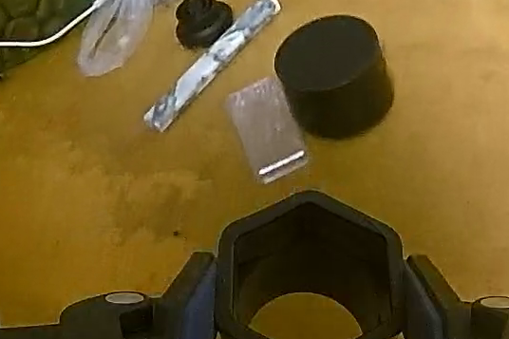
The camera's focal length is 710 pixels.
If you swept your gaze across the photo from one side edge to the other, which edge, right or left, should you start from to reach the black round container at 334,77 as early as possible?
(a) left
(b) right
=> b
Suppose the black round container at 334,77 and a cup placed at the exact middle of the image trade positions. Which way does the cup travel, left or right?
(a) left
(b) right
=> b
